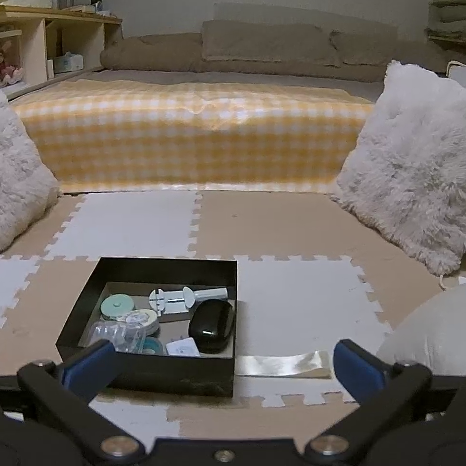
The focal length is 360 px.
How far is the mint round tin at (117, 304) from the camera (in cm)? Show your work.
Actual span ≈ 5.0 cm
Endpoints: (100, 312), (132, 298)
Span in pixels = √((132 - 100)² + (312 - 298)²) = 35 px
Depth = focal length × actual span / span in pixels = 360 × 5.0 / 35 = 51.4 cm
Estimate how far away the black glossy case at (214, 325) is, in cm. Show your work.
Actual span ≈ 5.5 cm
Endpoints: (189, 323), (233, 328)
Span in pixels = √((233 - 189)² + (328 - 323)²) = 44 px
Depth = focal length × actual span / span in pixels = 360 × 5.5 / 44 = 45.0 cm
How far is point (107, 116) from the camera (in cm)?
72.6
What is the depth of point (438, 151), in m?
0.55
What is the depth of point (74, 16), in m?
1.16
